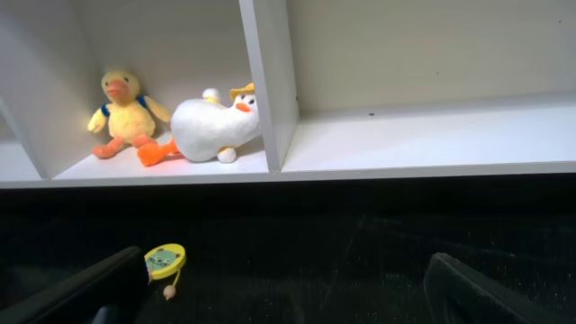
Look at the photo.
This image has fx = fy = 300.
How far must I translate sideways so my jaws align with the yellow duck at pixel 130,124?
=> Measured left/right from the fingertips, the yellow duck at pixel 130,124 sits 22.9 centimetres left.
Is the yellow duck at pixel 130,124 still farther away than 80 centimetres along the line the tool tip is pointing?
=> no
What's the approach-axis offset to the duck plush at pixel 214,127 from the fingertips?
=> Along the gripper's pointing direction, the duck plush at pixel 214,127 lies ahead of the fingertips by 25.3 centimetres.
Estimate how far the duck plush at pixel 214,127 sits to the left or right of the gripper tips.
=> Laterally, the duck plush at pixel 214,127 lies away from the gripper tips by 9.0 centimetres left.
